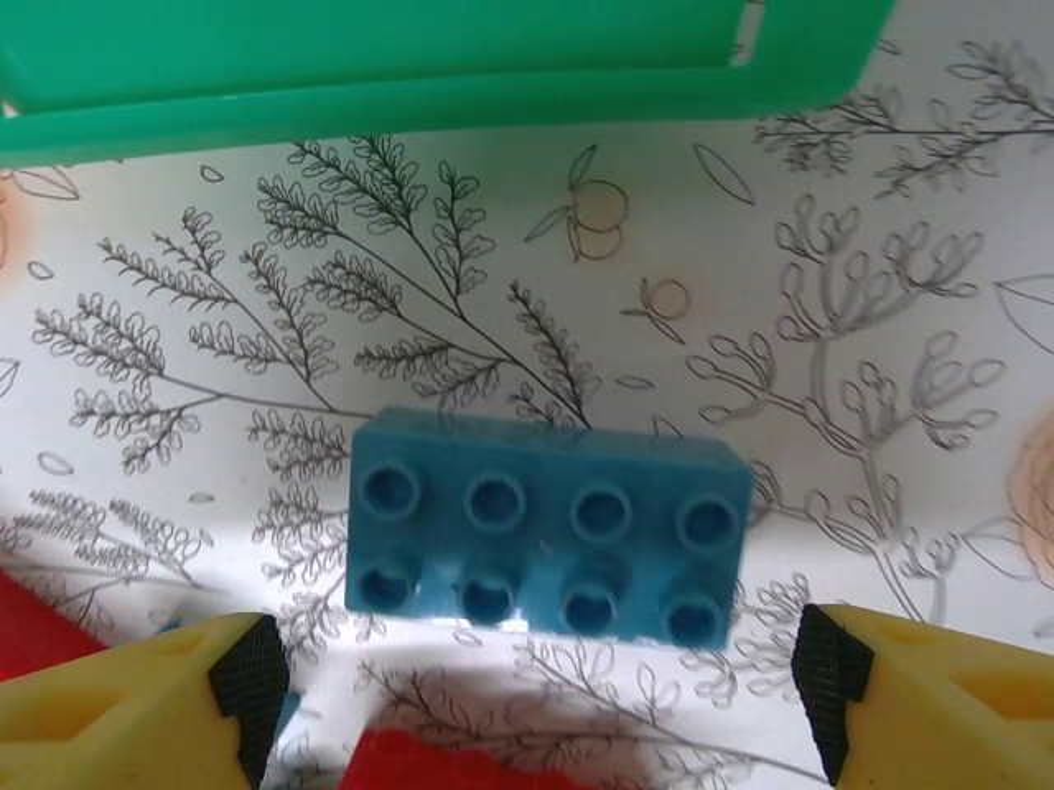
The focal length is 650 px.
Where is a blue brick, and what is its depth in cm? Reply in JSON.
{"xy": [544, 534], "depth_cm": 10.1}
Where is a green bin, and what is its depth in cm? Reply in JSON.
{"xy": [414, 68], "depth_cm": 7.7}
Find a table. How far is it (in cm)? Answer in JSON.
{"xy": [923, 247], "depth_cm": 11.0}
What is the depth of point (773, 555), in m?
0.121
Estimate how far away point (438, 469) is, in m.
0.100
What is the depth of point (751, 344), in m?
0.114
